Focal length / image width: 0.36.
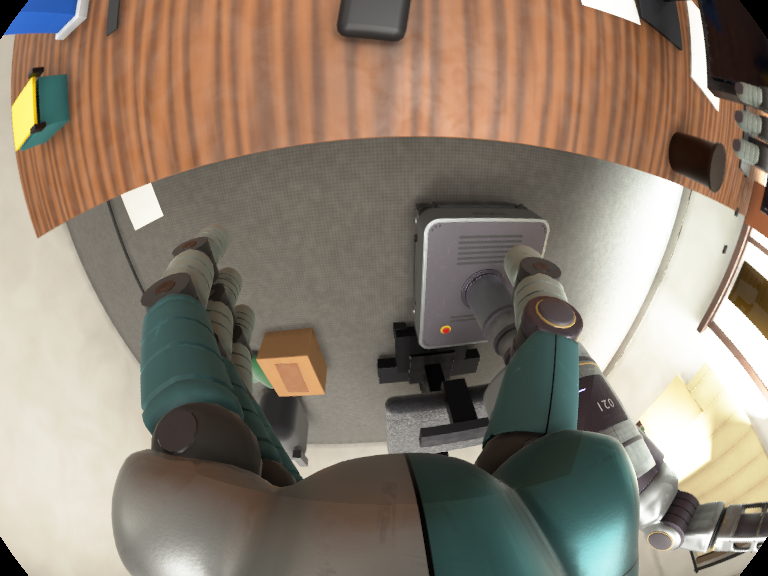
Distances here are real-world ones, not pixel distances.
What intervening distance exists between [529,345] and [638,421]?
9.614 feet

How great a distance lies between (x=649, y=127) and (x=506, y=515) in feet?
2.31

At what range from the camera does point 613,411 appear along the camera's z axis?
1.317 ft

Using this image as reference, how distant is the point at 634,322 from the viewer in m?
1.79

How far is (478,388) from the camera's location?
1097 millimetres

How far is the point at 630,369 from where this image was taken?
181.8cm

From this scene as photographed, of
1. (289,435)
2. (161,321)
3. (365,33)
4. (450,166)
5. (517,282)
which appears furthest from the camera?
(289,435)

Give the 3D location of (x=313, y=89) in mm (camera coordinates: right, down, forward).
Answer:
(-95, -266, 295)

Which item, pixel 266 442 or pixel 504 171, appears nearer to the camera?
pixel 266 442

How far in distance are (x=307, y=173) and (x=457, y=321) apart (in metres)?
0.90

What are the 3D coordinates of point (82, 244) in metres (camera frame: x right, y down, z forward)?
(-2.005, -0.289, 1.019)

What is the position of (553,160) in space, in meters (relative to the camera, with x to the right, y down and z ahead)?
(0.816, -0.614, 1.055)

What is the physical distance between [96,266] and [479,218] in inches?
89.89

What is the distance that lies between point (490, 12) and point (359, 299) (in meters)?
1.30

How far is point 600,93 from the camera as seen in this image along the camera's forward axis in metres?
0.29

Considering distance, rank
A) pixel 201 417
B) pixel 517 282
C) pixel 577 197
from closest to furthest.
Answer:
pixel 201 417
pixel 517 282
pixel 577 197

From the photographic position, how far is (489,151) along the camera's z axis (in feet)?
3.40

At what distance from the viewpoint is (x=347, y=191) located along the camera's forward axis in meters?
1.11

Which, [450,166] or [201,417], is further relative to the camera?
[450,166]

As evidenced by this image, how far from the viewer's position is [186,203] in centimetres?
103.8

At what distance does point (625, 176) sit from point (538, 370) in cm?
181.1

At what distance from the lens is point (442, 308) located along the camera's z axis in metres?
1.14

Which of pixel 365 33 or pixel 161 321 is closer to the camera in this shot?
pixel 161 321
